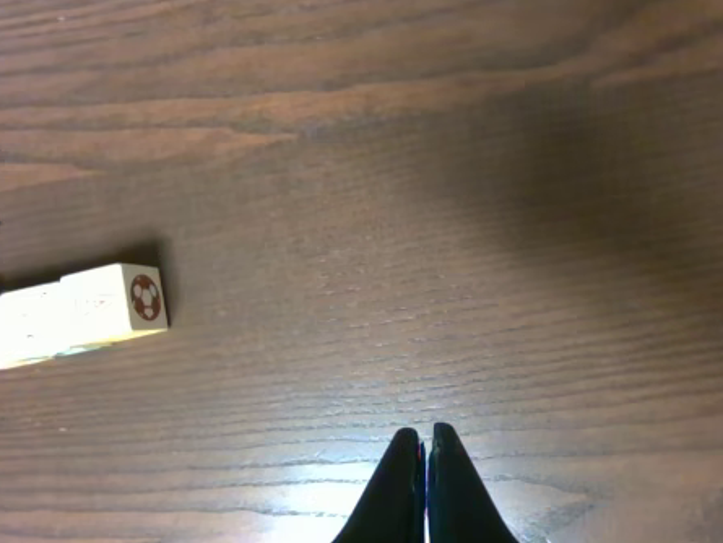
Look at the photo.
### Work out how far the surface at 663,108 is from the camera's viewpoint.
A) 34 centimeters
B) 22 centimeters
B

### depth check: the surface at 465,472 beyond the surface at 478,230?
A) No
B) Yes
A

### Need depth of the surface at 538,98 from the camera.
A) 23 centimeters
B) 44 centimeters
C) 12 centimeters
A

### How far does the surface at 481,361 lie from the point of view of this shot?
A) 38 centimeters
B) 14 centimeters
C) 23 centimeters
C

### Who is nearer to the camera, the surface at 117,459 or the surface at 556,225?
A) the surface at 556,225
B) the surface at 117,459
A

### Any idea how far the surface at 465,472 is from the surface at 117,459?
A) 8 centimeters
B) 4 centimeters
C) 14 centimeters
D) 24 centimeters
D

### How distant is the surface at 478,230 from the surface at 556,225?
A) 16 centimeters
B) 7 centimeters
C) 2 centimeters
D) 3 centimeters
D

